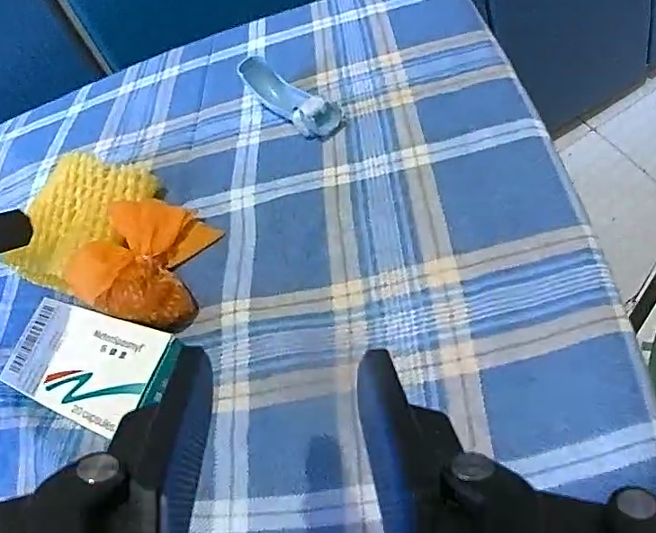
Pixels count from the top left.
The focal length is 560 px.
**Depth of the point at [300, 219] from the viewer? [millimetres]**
253 mm

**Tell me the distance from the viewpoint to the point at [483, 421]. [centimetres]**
18 cm

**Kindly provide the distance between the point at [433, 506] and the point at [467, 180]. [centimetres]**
18 cm

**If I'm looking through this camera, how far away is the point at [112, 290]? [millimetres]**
221 mm

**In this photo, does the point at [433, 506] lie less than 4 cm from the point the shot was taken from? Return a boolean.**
false

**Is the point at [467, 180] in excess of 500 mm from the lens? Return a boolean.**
false

